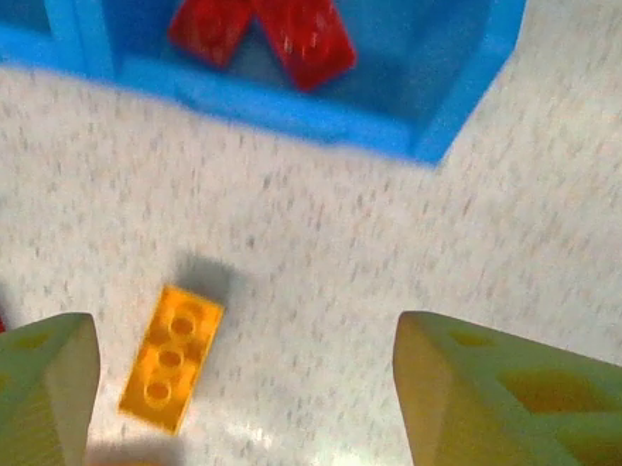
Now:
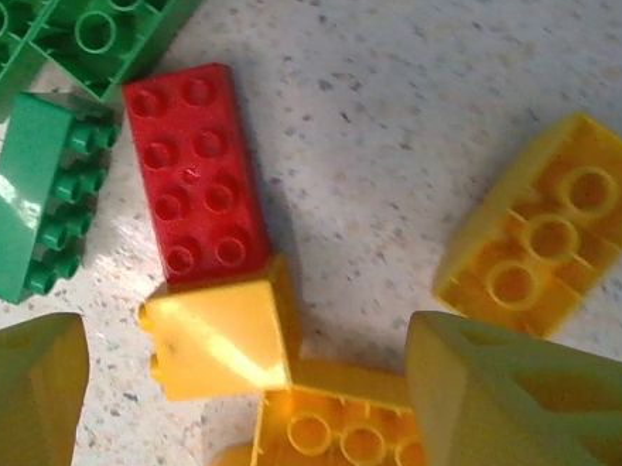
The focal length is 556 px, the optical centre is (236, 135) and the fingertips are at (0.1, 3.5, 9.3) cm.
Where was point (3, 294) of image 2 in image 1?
out of view
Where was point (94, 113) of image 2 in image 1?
out of view
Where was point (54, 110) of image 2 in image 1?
out of view
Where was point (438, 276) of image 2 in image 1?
[121, 396]
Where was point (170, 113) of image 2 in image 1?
out of view
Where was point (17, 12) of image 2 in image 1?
out of view
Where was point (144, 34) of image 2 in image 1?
out of view
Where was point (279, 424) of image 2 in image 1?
out of view
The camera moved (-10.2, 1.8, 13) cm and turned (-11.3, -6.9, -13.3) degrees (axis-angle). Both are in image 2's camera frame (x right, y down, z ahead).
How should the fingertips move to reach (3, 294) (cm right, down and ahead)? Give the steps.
Match in image 1: out of view, so can't triangulate
Depth ≈ 17.0 cm
Right of the camera = (x − centre x) × depth / focal length = (3 − 236) × 17.0 / 556 = -7.1 cm
Down from the camera = (y − centre y) × depth / focal length = (294 − 135) × 17.0 / 556 = 4.9 cm
Offset = (right, down, depth) − fingertips = (-7.1, 4.9, 17.0) − (0.1, 3.5, 9.3) = (-7.2, 1.4, 7.7) cm
Would closing now pinch that exact spot? no
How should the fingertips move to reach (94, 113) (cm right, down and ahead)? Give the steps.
Match in image 1: out of view, so can't triangulate
Depth ≈ 18.0 cm
Right of the camera = (x − centre x) × depth / focal length = (94 − 236) × 18.0 / 556 = -4.6 cm
Down from the camera = (y − centre y) × depth / focal length = (113 − 135) × 18.0 / 556 = -0.7 cm
Offset = (right, down, depth) − fingertips = (-4.6, -0.7, 18.0) − (0.1, 3.5, 9.3) = (-4.7, -4.2, 8.7) cm
Would closing now pinch that exact spot? no
